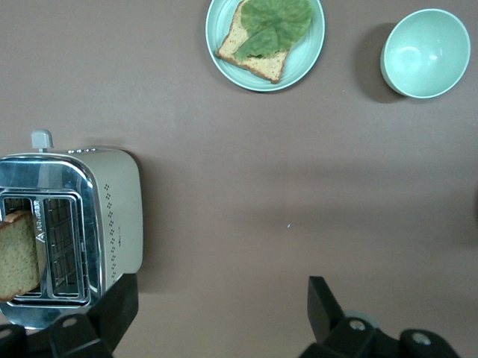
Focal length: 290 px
How far does the hand need to go straight ahead to be even with the toaster in cm? Leave out the unit.
21
what in-plane offset gets the end effector aligned with the toaster in the wrist cam view
(in cm) Leave out the unit. Count right and up as positive.
(-20, 3)
